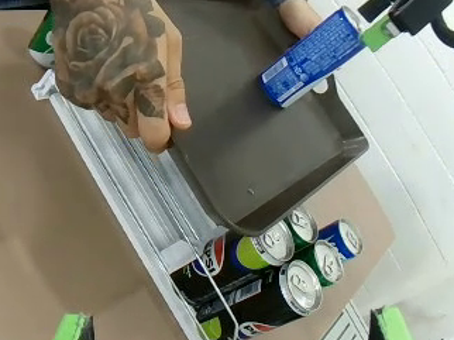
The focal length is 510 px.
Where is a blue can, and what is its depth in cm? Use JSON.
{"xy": [333, 41], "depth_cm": 51.7}
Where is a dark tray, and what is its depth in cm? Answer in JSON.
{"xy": [251, 157], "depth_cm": 49.0}
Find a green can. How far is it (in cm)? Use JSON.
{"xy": [320, 256], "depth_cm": 52.7}
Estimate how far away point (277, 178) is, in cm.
50.1
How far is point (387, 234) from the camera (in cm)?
99.7
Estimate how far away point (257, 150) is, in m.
0.504
